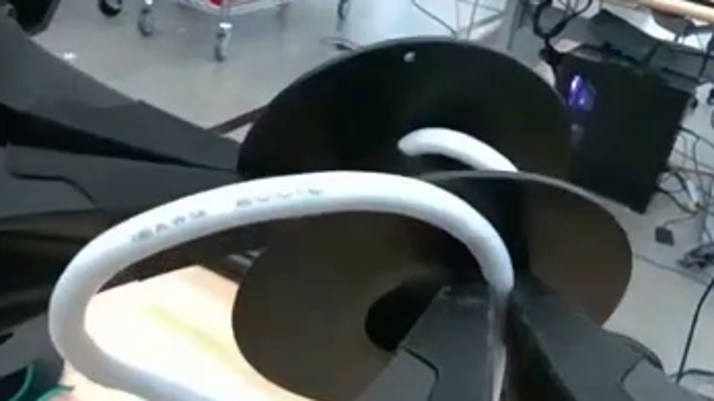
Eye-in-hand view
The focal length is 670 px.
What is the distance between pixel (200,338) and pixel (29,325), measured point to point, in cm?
10.4 centimeters.
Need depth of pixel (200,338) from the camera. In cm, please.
46.4 centimeters.
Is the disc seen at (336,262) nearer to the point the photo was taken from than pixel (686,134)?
Yes.
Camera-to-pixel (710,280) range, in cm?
198.1 centimeters.
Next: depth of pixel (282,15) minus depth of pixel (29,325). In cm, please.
337.9 centimeters.
